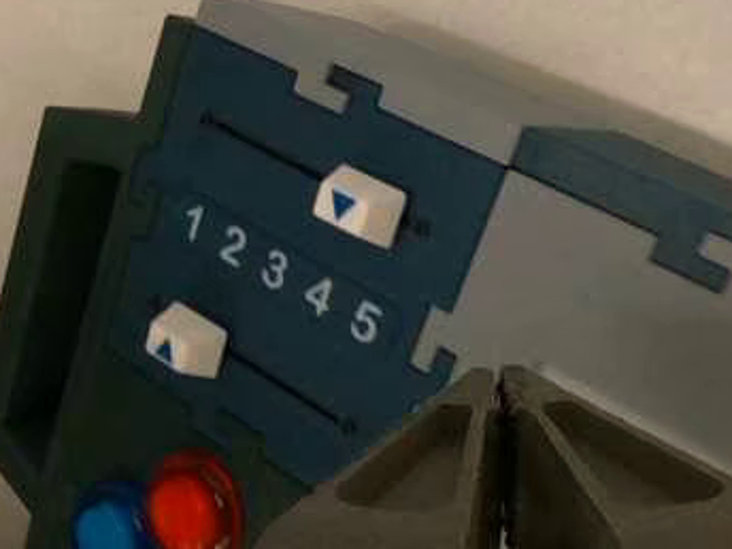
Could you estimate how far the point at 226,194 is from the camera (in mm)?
243

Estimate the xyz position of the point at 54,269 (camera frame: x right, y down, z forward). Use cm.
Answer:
(-9.6, -0.2, 29.0)

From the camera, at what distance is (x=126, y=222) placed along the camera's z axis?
10.42 inches

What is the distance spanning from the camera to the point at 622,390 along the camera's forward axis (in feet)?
0.63

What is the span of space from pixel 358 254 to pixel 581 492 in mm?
139

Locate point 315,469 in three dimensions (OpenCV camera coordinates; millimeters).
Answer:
(-12, 50, 238)

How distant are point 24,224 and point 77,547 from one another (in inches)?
3.91

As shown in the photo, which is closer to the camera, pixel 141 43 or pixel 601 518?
pixel 601 518

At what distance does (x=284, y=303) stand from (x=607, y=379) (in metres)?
0.09

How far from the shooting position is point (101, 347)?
0.28 metres

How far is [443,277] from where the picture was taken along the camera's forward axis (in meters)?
0.21

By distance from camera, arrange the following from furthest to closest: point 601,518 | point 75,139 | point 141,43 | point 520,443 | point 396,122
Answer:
point 141,43
point 75,139
point 396,122
point 520,443
point 601,518

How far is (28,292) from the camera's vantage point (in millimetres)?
290

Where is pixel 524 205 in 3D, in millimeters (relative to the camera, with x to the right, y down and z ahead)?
(36, -16, 199)

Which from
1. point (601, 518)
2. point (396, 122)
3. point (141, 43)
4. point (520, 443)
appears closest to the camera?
point (601, 518)

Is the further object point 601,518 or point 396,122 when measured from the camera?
point 396,122

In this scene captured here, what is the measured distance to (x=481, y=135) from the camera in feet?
0.67

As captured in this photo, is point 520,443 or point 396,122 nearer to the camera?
point 520,443

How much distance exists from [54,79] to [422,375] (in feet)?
0.85

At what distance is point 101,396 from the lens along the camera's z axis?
10.95 inches

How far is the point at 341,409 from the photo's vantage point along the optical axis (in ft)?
0.76
